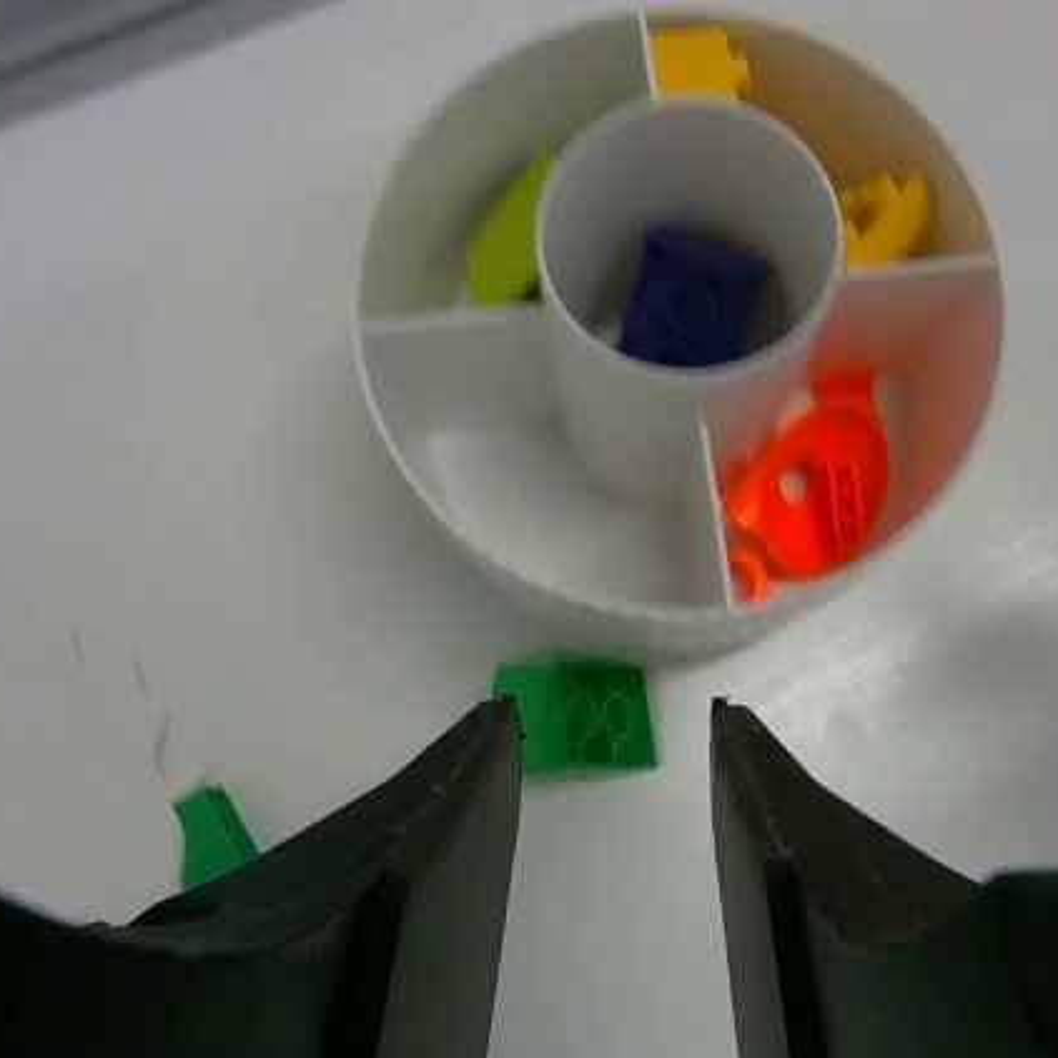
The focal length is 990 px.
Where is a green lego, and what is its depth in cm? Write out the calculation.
Pixel: (582, 703)
Edges: (571, 657), (578, 769)
Span in pixels = sqrt((578 - 571)^2 + (769 - 657)^2) = 112 px
Actual span ≈ 3.0 cm
Depth = focal length * actual span / span in pixels = 990 * 3.0 / 112 = 26.5 cm
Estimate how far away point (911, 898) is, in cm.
7.4
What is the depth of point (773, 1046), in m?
0.079
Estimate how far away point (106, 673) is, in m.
0.294
